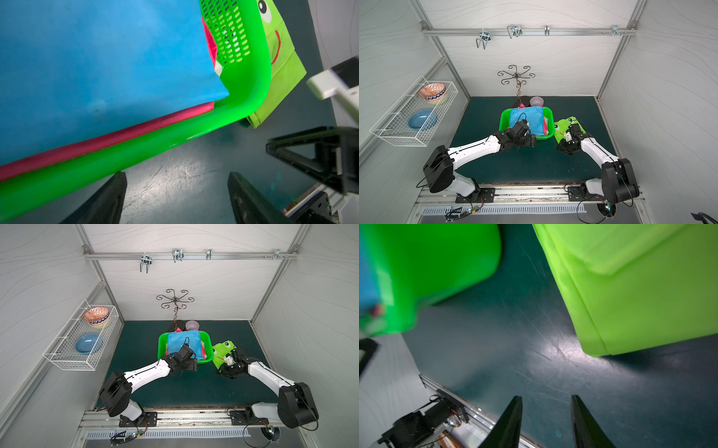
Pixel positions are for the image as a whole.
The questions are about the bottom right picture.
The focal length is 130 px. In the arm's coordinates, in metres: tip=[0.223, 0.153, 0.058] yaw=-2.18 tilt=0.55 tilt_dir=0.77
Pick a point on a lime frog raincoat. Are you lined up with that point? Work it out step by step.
Lime frog raincoat: at (640, 291)
Going straight down, the gripper lands at: (566, 367)
Offset right in the picture ≈ 0.047 m
Offset up in the picture ≈ 0.077 m
Picture right, in the arm's axes = (cos(yaw), sin(yaw)) = (cos(-2.18), sin(-2.18)) = (-0.572, -0.820)
Picture up, in the arm's axes = (-sin(yaw), cos(yaw)) = (0.820, -0.572)
Move = offset right * picture right + offset up * picture up = 0.047 * (-0.572, -0.820) + 0.077 * (0.820, -0.572) = (0.036, -0.083) m
Goal = tip + move = (0.223, 0.153) + (0.036, -0.083) = (0.259, 0.070) m
Distance to move = sqrt(0.036^2 + (-0.083)^2) = 0.090 m
Lined up (within 0.02 m)? 0.090 >= 0.02, so no
